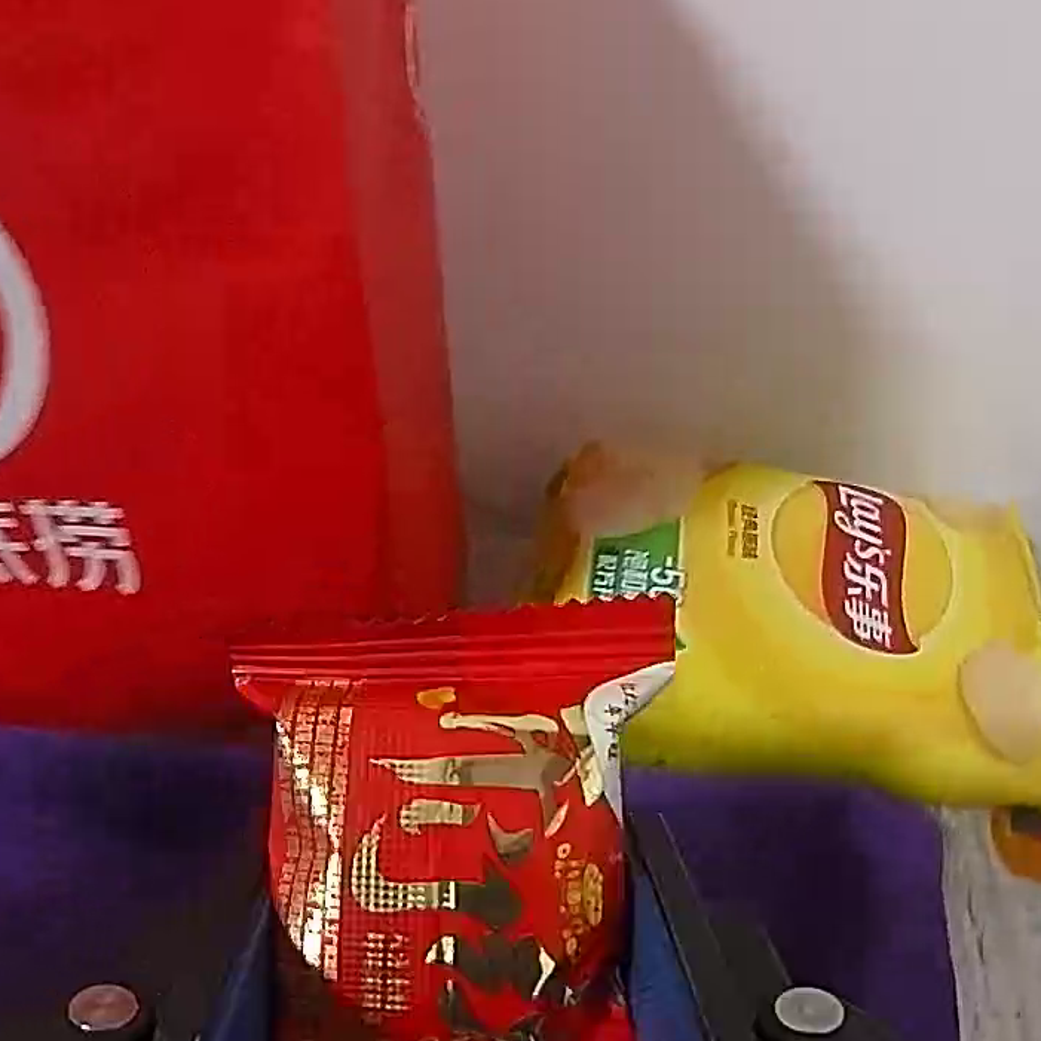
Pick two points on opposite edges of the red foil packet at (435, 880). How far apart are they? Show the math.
Real span ≈ 4.0 cm
Opposite edges: (270, 885), (625, 875)
Span in pixels = sqrt((625 - 270)^2 + (885 - 875)^2) = 355 px
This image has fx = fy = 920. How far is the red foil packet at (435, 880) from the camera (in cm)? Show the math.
Depth = focal length * real span / span in pixels = 920 * 4.0 / 355 = 10.4 cm
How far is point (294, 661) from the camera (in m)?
0.11
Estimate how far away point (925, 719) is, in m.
0.23
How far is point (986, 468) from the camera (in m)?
0.30
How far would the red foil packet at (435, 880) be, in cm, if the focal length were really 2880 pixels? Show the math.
Depth = focal length * real span / span in pixels = 2880 * 4.0 / 355 = 32.5 cm
